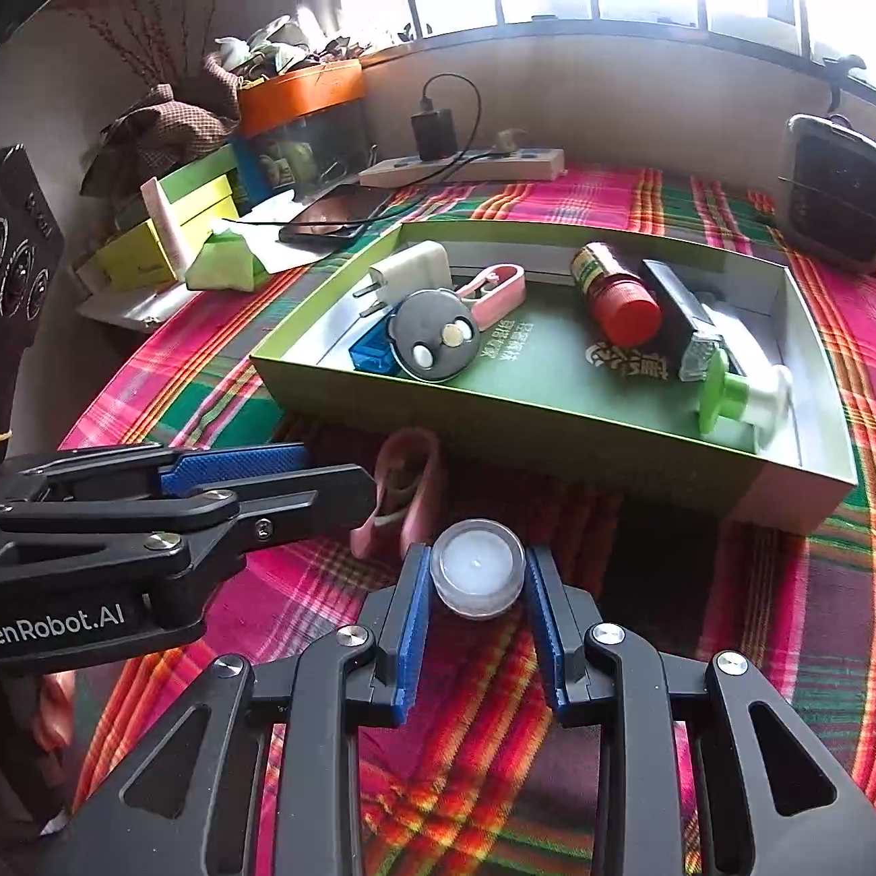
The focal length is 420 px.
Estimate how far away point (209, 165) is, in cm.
38.6
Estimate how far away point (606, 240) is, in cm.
20.2
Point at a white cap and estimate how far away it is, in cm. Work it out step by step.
Location: (478, 560)
Edges: (430, 569), (523, 569)
Size in the image = 523 - 430 = 93 px
Real size ≈ 2.4 cm
Depth = focal length × real size / size in the image = 420 × 2.4 / 93 = 10.8 cm
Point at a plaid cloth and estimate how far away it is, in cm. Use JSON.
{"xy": [444, 798], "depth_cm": 8.6}
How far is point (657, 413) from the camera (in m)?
0.158
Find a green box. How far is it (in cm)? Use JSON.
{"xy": [628, 436], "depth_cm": 11.4}
